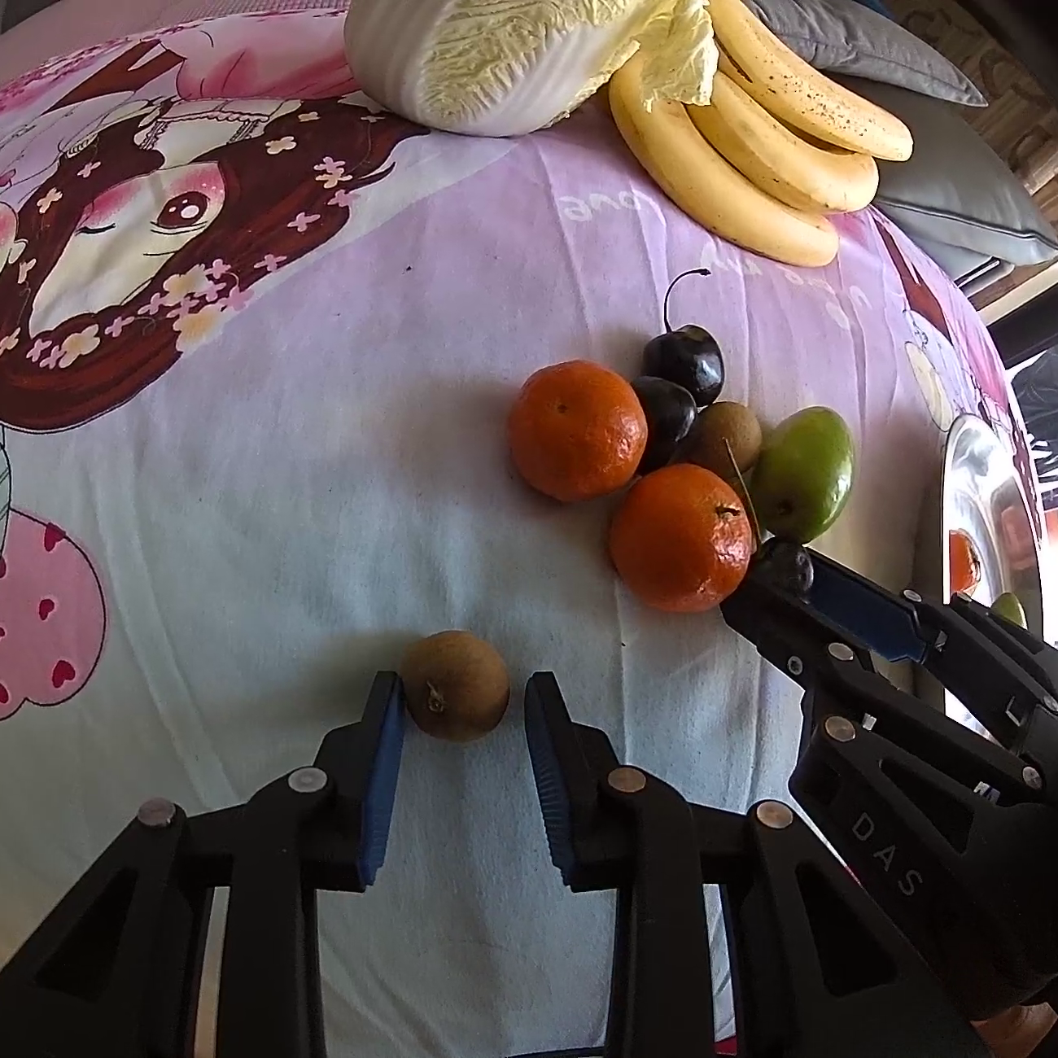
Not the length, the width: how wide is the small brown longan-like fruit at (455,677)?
Close to 2.4 centimetres.
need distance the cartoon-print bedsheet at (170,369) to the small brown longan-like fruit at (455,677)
Straight line: 12.1 centimetres.
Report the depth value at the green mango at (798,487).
Maybe 13.0 centimetres.
